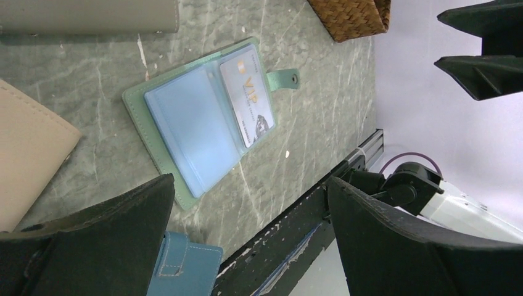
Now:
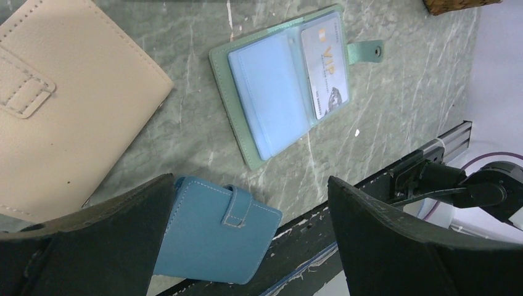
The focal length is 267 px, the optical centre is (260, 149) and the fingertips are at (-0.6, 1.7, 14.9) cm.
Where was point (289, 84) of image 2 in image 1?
[214, 117]
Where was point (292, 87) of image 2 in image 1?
[217, 120]
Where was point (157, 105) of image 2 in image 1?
[63, 158]
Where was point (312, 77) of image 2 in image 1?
[237, 108]
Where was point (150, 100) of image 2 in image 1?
[53, 154]
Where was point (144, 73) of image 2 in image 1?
[40, 126]
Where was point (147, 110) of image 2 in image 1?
[50, 166]
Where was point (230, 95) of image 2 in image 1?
[152, 136]
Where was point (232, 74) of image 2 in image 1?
[151, 115]
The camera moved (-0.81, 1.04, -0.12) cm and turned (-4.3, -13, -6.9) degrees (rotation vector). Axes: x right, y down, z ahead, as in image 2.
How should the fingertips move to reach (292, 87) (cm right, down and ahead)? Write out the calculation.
In image 1: (217, 120)
Lens distortion: small
Corrected for the turn = (217, 120) rotated by (4.3, 13, 6.9) degrees = (283, 99)
Shift in y = 99 - 87 = 12 px
Pixels from centre = 99 - 149 = -50 px
Depth = (focal length × move down - pixels from centre × move ahead) / shift = (267 × 1.04 - (-50) × (-0.12)) / 12 = (277.68 - 6) / 12 = 271.68 / 12 = 22.6 cm
Right of the camera = (x - centre x) × depth / focal length = (292 - 260) × 22.6 / 267 = 2.7 cm
Down from the camera = (y - centre y) × depth / focal length = (87 - 149) × 22.6 / 267 = -5.2 cm
From the fingertips = (right, down, depth) - fingertips = (2.7, -5.2, 22.6) - (-0.6, 1.7, 14.9) = (3.3, -6.9, 7.7) cm
If I closed now, would that point be between the fingertips? no
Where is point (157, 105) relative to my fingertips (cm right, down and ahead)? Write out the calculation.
In image 1: (63, 158)
Lens distortion: small
Corrected for the turn = (63, 158) rotated by (4.3, 13, 6.9) degrees = (145, 121)
Shift in y = 121 - 105 = 16 px
Pixels from centre = 121 - 149 = -28 px
Depth = (focal length × move down - pixels from centre × move ahead) / shift = (267 × 1.04 - (-28) × (-0.12)) / 16 = (277.68 - 3.36) / 16 = 274.32 / 16 = 17.1 cm
Right of the camera = (x - centre x) × depth / focal length = (157 - 260) × 17.1 / 267 = -6.6 cm
Down from the camera = (y - centre y) × depth / focal length = (105 - 149) × 17.1 / 267 = -2.8 cm
From the fingertips = (right, down, depth) - fingertips = (-6.6, -2.8, 17.1) - (-0.6, 1.7, 14.9) = (-6.0, -4.5, 2.2) cm
If I closed now, would that point be between the fingertips? no
